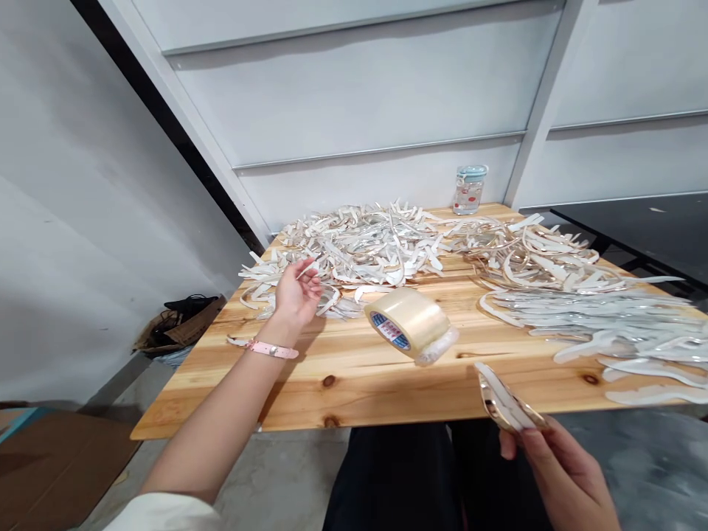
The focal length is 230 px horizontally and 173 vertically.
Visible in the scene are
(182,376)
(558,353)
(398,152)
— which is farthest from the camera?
(398,152)

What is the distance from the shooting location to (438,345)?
0.262m

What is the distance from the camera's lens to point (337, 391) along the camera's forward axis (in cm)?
29.8

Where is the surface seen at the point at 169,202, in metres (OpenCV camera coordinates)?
(-0.843, -0.392, 1.142)

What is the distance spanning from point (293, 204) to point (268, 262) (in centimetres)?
34.6

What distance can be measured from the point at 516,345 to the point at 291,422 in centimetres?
31.5

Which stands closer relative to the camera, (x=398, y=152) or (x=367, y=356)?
(x=367, y=356)

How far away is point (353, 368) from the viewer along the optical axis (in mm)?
320

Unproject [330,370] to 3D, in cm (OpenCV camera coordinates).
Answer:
(-3.0, 19.4, 32.3)

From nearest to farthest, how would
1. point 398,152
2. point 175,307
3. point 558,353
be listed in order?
1. point 558,353
2. point 398,152
3. point 175,307

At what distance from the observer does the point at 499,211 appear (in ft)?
2.460

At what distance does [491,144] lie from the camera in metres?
0.667

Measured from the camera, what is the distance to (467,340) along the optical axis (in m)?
0.327

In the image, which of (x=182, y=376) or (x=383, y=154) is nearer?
(x=182, y=376)

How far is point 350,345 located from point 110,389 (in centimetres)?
153.5

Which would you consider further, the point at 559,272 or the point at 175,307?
the point at 175,307

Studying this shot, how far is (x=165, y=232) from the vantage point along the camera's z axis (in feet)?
3.886

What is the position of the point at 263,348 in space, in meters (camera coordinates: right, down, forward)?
(-0.106, 0.132, 0.285)

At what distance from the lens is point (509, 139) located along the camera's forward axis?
2.121ft

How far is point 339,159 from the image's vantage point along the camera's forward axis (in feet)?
2.374

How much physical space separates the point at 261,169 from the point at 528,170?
2.653ft

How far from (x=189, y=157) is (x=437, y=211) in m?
1.271

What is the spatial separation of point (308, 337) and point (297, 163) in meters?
0.683
